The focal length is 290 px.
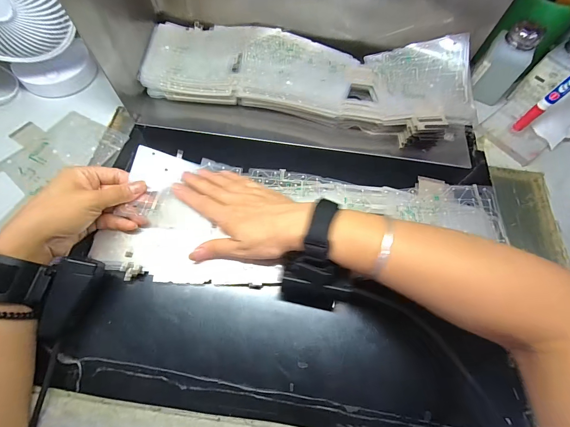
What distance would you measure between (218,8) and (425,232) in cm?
41.2

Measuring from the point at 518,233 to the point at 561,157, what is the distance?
0.16 metres

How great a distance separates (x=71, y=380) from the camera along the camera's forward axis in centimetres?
27.0

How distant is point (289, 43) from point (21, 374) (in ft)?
1.59

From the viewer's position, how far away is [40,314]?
0.26 meters

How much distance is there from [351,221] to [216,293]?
6.32 inches

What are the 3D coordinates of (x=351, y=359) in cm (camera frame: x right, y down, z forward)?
(6.7, 14.6, 28.9)

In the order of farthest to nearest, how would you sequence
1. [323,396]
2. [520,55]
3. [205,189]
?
[520,55] > [205,189] > [323,396]

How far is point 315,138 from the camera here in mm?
431

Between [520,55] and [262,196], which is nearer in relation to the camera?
[262,196]

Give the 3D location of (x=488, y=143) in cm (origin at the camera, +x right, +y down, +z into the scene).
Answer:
(29.7, -10.3, 42.3)

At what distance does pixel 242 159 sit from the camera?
47.8 centimetres

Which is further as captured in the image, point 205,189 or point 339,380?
point 205,189

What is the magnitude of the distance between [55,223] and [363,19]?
443 millimetres

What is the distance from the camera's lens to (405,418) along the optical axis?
271 millimetres

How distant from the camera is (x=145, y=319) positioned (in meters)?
0.29

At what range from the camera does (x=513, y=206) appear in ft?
1.24

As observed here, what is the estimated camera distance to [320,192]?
14.06 inches

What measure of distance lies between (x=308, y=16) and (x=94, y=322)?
18.38 inches

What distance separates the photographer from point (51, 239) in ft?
0.88

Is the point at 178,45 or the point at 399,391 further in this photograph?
the point at 178,45

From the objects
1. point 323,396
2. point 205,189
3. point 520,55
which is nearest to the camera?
point 323,396

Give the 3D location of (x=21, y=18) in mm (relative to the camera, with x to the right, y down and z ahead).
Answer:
(-291, -216, 319)
